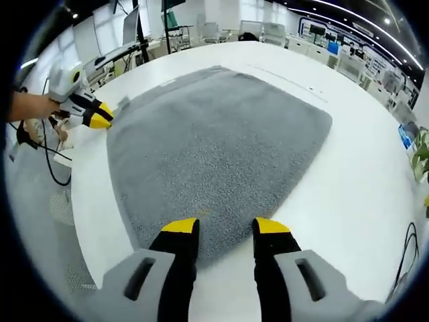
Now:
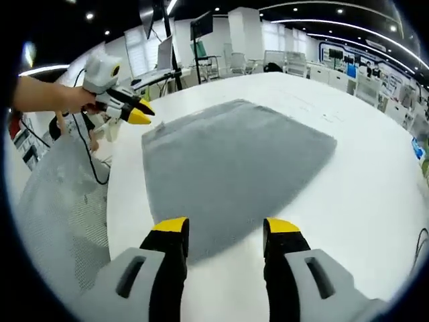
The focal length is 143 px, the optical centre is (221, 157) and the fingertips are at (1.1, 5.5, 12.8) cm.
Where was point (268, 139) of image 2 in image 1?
[255, 113]
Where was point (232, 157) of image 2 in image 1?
[214, 135]
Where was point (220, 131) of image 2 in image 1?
[196, 103]
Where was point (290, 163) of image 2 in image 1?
[283, 144]
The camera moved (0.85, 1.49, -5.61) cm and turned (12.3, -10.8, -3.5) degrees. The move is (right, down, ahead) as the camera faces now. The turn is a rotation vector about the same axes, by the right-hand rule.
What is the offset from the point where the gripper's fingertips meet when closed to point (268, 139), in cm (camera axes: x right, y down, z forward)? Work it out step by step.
In image 1: (255, 113)
Lens distortion: small
Corrected for the turn = (255, 113) rotated by (-12.3, 10.8, 3.5) degrees = (285, 146)
Shift in x = 285 - 268 = 17 px
Pixels from centre = 285 - 221 = 64 px
Depth = (focal length * move right - pixels from centre * move ahead) / shift = (143 * 0.85 - 64 * (-5.61)) / 17 = (121.55 - (-359.04)) / 17 = 480.59 / 17 = 28.3 cm
Right of the camera ~ 9.6 cm
Down from the camera ~ -3.6 cm
Offset = (right, down, depth) - fingertips = (9.6, -3.6, 28.3) - (1.1, 5.5, 12.8) = (8.5, -9.1, 15.5) cm
Would closing now pinch that exact spot? no
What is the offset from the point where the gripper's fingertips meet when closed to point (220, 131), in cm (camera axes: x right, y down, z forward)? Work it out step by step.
In image 1: (196, 103)
Lens distortion: small
Corrected for the turn = (196, 103) rotated by (-12.3, 10.8, 3.5) degrees = (226, 136)
Shift in x = 226 - 220 = 6 px, too small to triangulate
Estimated depth ~ 33.3 cm
Right of the camera ~ -0.4 cm
Down from the camera ~ -6.0 cm
Offset = (right, down, depth) - fingertips = (-0.4, -6.0, 33.3) - (1.1, 5.5, 12.8) = (-1.5, -11.5, 20.5) cm
Would closing now pinch that exact spot? no
